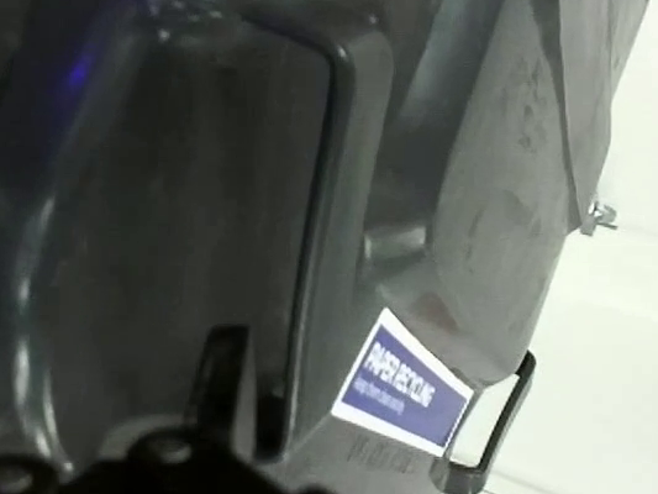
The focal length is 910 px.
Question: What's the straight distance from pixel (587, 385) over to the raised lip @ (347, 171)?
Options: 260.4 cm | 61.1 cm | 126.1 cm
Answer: 260.4 cm

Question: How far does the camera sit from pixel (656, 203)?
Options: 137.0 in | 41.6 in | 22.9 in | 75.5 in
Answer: 75.5 in

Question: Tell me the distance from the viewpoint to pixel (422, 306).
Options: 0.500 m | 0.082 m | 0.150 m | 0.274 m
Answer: 0.274 m

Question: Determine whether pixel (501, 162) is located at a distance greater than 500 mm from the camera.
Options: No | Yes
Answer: No

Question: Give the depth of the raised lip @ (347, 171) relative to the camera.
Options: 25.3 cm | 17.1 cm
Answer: 17.1 cm

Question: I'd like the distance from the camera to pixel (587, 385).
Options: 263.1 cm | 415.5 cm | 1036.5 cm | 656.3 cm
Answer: 263.1 cm

